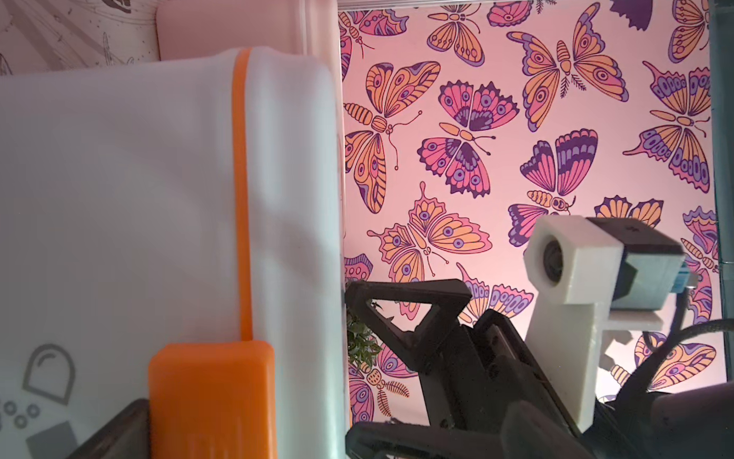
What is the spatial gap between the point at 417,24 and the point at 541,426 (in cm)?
79.7

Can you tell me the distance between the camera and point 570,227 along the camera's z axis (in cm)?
15.9

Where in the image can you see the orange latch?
(211, 436)

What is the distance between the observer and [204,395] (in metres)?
0.079

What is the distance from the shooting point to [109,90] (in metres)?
0.090

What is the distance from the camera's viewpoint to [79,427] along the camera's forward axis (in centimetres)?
9.2

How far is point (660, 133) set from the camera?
0.787m

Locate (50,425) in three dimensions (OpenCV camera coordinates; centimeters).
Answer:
(-8.8, 5.1, 9.1)

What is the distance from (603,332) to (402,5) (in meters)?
0.749

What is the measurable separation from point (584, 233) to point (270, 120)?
0.132m

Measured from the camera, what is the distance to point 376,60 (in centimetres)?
74.5

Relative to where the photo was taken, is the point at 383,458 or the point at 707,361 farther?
the point at 707,361

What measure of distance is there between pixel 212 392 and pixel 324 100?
0.249 feet

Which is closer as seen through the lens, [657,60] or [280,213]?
[280,213]

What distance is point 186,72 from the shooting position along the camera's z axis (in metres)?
0.092

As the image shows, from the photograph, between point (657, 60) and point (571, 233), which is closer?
point (571, 233)

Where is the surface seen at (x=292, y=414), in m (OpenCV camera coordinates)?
(-0.021, 0.048, 0.097)

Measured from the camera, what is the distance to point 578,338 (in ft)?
0.534
